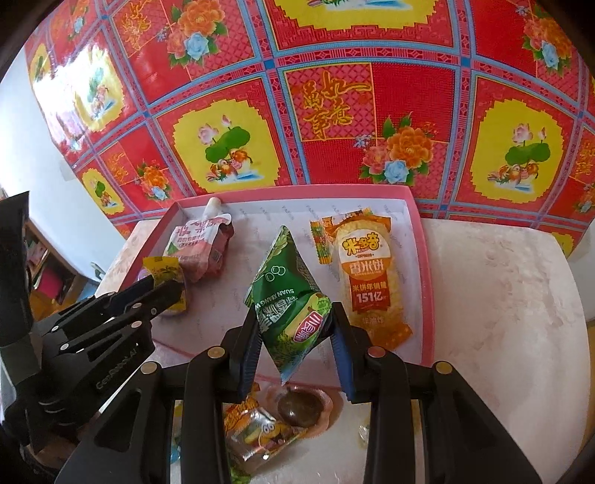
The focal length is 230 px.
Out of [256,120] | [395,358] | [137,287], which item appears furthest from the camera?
[256,120]

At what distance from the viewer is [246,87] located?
0.484 ft

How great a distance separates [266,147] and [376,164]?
0.100 metres

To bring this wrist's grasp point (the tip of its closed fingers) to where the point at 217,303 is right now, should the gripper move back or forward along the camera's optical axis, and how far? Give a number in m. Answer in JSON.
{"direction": "forward", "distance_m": 0.060}

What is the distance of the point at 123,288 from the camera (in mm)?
190

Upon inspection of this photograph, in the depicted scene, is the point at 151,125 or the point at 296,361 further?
the point at 151,125

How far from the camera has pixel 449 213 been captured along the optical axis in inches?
7.82

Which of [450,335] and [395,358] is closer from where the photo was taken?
[395,358]

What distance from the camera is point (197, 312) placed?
0.186m

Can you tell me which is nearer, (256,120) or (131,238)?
(256,120)

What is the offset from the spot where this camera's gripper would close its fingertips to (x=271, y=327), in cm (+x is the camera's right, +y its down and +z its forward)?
(-1.4, 0.0, -2.7)

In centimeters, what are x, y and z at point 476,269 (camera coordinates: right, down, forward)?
(15.5, 1.7, 15.3)

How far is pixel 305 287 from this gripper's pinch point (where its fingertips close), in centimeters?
3.0

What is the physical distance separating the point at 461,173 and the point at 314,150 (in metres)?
0.137

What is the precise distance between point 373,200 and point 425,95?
0.370ft

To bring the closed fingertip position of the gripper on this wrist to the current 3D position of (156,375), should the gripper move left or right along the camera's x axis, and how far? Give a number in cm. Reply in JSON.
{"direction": "left", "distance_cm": 5.1}

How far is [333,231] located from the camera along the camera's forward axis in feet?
0.586

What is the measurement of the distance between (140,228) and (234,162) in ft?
0.727

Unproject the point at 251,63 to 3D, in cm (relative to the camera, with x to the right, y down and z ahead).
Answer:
(-3.6, -14.2, 12.9)

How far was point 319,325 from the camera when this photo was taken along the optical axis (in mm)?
96

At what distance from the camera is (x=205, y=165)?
221 mm

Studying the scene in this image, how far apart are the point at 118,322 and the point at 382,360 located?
0.458ft

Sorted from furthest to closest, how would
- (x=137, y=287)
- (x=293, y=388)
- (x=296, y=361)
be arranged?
(x=137, y=287), (x=293, y=388), (x=296, y=361)

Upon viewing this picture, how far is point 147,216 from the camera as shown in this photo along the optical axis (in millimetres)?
320

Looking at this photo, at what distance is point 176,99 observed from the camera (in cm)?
15.8

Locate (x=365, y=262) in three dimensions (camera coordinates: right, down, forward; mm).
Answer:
(44, 8, 144)

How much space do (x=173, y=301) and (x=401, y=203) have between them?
0.215 m
